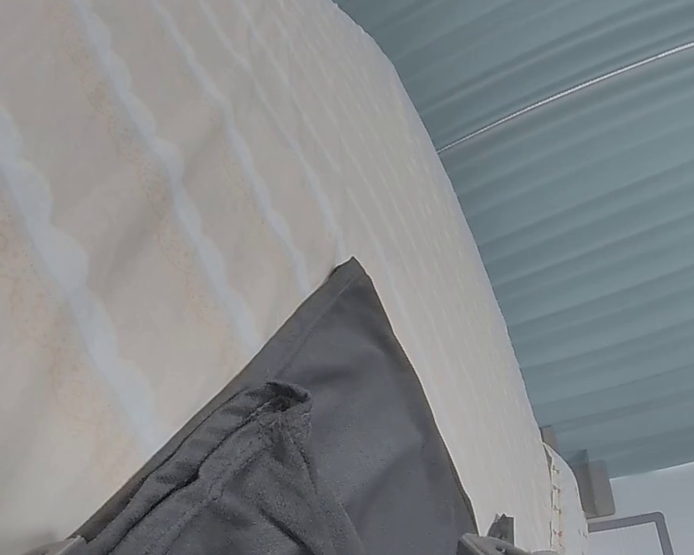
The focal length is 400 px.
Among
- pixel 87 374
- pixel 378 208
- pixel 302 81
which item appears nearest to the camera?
pixel 87 374

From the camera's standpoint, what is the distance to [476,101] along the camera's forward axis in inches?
60.10

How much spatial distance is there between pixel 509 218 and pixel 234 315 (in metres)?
1.598

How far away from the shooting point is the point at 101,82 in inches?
6.64

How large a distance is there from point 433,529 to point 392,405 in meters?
0.126

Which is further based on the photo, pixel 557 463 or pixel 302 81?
pixel 557 463

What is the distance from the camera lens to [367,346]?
30.4 cm

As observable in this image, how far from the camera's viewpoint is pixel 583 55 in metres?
1.351

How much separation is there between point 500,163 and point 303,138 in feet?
4.577

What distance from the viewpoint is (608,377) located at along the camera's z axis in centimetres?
163.3

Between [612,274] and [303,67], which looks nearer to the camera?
[303,67]

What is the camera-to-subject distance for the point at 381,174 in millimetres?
550

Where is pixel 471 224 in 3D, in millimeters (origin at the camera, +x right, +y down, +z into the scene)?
(505, -221, 1662)

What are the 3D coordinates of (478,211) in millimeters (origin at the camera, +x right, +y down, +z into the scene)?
(530, -272, 1637)

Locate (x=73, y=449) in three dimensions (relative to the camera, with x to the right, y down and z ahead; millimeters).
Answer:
(-88, 54, 102)

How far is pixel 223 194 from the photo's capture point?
0.225 meters

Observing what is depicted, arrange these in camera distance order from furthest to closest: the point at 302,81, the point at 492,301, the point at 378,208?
1. the point at 492,301
2. the point at 378,208
3. the point at 302,81

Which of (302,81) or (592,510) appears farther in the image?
(592,510)

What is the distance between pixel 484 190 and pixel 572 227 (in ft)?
1.228

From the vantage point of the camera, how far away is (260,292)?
0.223 metres

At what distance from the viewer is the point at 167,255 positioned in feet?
0.560

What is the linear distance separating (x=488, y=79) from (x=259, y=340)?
1619 millimetres

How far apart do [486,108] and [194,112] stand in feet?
5.051
